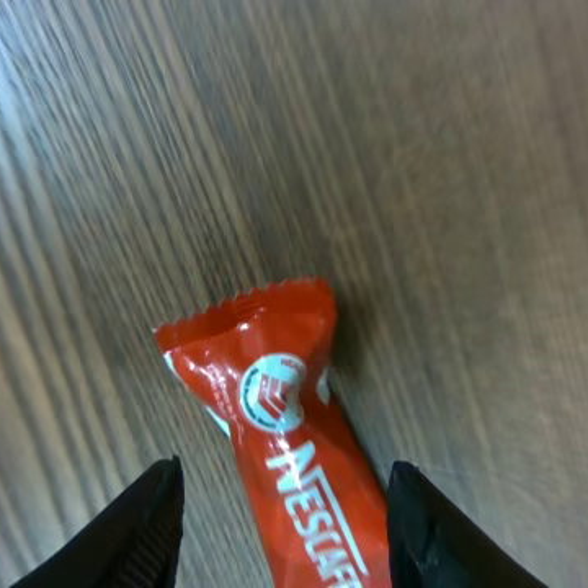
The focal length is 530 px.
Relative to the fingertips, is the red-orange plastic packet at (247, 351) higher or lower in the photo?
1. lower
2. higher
2
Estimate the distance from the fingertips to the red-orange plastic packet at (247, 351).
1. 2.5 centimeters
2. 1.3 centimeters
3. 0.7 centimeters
1
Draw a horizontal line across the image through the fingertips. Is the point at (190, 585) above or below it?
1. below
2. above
1
